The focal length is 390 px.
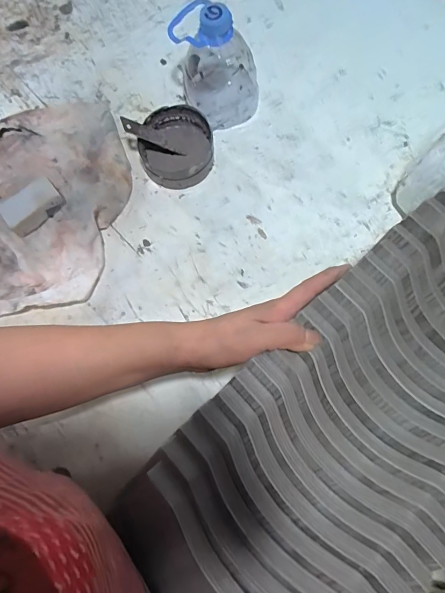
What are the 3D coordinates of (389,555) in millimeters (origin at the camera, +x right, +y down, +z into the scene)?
(118, 183, 276)

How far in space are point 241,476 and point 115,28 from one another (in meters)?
0.647

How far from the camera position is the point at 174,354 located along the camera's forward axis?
12.77 inches

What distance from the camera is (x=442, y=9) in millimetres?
587

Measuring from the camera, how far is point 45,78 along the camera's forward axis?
57.9 centimetres

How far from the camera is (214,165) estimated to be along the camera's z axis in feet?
1.695

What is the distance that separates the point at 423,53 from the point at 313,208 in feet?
0.957

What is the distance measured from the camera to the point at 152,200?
0.509m

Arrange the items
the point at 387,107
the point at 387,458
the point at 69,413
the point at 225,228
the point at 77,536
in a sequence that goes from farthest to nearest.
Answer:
1. the point at 387,107
2. the point at 225,228
3. the point at 69,413
4. the point at 387,458
5. the point at 77,536

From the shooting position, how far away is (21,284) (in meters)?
0.472

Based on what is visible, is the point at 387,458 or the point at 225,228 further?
the point at 225,228

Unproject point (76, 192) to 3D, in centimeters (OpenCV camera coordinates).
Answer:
(-18.1, -13.0, 49.1)

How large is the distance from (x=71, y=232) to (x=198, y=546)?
36.4 centimetres

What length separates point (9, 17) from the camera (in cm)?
62.1

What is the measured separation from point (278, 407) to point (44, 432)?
26.6 centimetres

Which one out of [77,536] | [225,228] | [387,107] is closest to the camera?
[77,536]

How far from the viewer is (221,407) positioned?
305mm

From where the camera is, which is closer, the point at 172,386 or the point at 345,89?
the point at 172,386

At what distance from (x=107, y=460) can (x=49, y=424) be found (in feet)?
0.248

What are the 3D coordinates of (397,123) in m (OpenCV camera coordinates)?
(0.232, -0.229, 0.525)

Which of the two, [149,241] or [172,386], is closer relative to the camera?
[172,386]

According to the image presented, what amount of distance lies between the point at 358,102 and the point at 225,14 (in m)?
0.214

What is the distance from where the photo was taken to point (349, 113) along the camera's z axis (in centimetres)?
52.8
